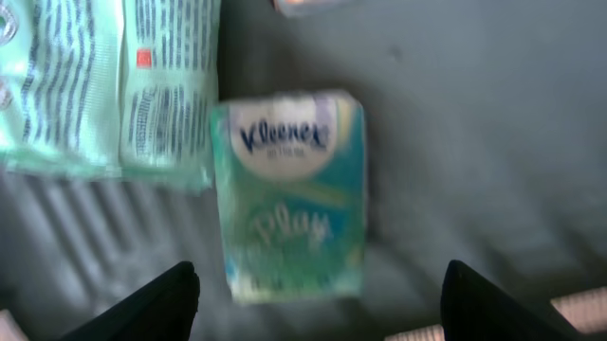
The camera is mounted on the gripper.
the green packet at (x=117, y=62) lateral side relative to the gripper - Left.
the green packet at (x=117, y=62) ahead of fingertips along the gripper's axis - 1.7 inches.
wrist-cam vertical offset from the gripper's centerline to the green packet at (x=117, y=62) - Up: 2.3 inches.
